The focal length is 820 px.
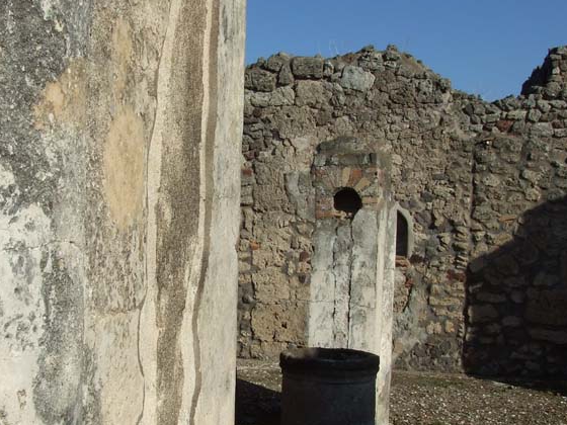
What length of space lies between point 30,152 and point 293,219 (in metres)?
9.72

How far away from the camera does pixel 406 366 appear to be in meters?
10.3

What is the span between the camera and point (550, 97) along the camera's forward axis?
11.1 metres

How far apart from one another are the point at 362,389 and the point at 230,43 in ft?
14.1

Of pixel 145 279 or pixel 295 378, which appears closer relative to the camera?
pixel 145 279

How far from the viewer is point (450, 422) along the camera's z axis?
777cm

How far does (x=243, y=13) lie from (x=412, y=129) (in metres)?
9.07

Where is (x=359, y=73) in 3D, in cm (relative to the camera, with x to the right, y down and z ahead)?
(99, -182, 1103)

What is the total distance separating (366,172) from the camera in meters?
7.24

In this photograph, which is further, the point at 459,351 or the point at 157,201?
the point at 459,351

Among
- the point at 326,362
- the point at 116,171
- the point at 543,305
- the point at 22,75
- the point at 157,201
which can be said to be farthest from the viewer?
the point at 543,305

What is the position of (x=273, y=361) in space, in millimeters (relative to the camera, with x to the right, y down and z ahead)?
(-124, 1889, 10318)

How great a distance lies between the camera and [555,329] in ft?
32.3

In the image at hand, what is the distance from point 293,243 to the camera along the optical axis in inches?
413

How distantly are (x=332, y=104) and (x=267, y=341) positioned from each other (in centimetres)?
323

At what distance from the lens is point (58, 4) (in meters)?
0.83

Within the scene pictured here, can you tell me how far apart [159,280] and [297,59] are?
10.1 metres

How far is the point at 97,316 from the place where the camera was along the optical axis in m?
0.93

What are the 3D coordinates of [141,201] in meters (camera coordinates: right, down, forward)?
(-0.19, -0.01, 1.10)

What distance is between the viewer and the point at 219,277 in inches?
66.2

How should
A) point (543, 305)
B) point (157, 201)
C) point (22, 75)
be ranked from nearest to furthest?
point (22, 75) < point (157, 201) < point (543, 305)

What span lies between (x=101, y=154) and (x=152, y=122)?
236 millimetres
